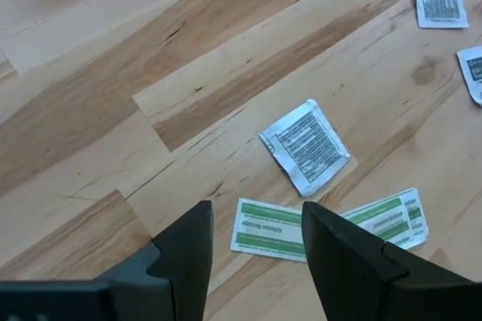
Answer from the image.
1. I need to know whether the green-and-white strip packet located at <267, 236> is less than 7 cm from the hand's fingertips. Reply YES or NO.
NO
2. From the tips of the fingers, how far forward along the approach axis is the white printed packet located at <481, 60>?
approximately 0.209 m
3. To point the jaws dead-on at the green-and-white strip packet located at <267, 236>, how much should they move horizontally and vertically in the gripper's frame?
right 0.013 m; down 0.063 m
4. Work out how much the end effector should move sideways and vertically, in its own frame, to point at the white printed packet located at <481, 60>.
right 0.223 m; up 0.048 m
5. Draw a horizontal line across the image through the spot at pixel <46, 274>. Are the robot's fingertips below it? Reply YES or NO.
NO
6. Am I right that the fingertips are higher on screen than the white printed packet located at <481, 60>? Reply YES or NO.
NO
